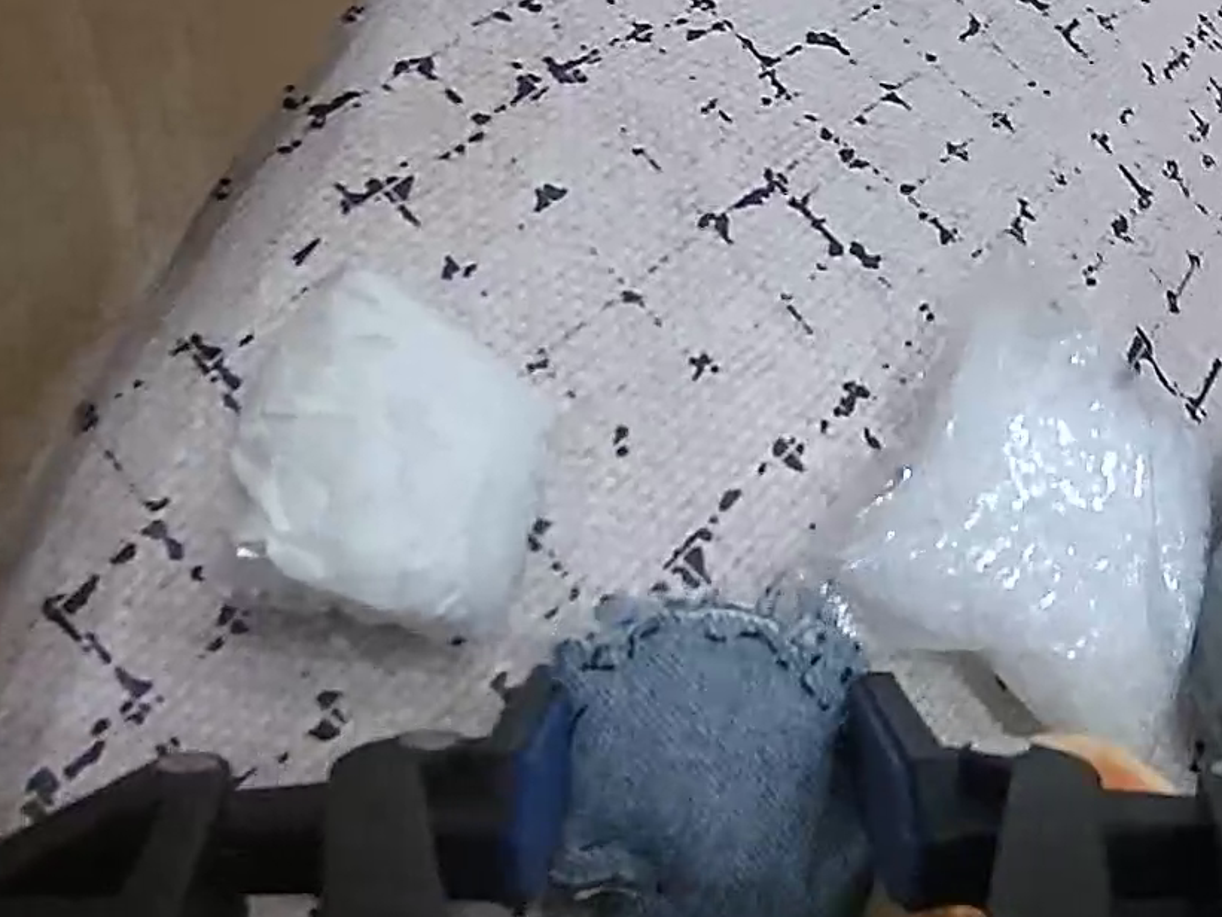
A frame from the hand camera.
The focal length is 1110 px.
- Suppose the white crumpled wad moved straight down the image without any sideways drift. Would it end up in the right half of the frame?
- no
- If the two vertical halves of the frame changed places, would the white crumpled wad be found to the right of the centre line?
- yes
